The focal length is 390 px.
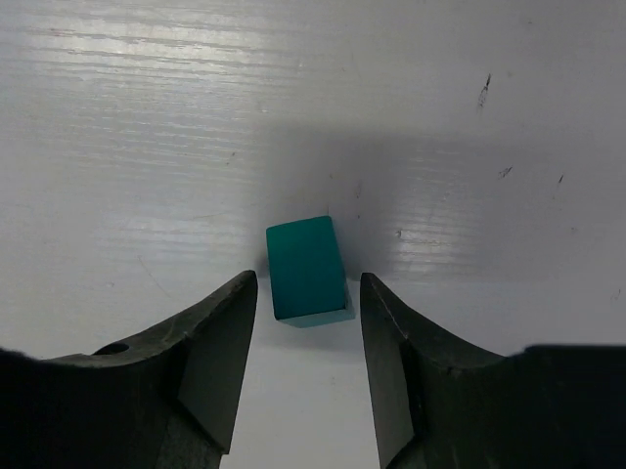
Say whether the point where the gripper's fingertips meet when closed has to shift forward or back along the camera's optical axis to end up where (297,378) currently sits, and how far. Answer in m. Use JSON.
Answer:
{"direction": "forward", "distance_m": 0.031}

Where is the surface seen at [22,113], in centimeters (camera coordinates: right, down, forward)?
(-10.3, -4.1, 13.0)

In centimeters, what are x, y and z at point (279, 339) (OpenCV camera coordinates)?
(-1.9, 4.8, 17.1)

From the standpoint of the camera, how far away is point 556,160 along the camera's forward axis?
133 millimetres

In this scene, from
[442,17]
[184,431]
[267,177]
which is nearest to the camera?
[184,431]

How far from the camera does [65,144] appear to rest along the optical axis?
135 mm

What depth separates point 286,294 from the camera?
0.445 ft

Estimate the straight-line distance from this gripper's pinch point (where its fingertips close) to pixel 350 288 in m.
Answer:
0.021

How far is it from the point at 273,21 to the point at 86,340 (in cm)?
15.9

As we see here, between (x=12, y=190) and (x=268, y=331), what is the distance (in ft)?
0.373

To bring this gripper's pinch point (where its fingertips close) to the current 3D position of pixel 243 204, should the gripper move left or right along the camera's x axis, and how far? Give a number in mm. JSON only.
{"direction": "left", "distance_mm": 23}

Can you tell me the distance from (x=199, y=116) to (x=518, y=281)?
5.41 inches

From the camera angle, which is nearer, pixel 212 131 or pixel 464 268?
pixel 212 131

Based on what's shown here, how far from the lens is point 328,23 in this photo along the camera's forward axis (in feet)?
0.381

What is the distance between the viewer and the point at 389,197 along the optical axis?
140 mm

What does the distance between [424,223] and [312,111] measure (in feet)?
0.191

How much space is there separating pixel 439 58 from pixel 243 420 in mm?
186

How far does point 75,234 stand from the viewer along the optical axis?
0.150 metres

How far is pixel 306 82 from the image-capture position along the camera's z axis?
0.124 meters

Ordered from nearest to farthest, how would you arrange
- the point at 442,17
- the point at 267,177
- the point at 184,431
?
the point at 184,431 < the point at 442,17 < the point at 267,177

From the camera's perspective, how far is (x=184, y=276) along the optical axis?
0.158 meters

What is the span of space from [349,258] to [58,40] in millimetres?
122

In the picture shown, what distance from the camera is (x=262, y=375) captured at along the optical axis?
7.11 inches

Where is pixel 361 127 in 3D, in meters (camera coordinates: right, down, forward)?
(0.013, -0.035, 0.130)

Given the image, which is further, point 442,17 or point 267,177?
point 267,177

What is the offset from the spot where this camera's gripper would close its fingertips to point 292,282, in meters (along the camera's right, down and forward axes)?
(-0.004, -0.001, -0.013)

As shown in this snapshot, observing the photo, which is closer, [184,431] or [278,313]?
[184,431]
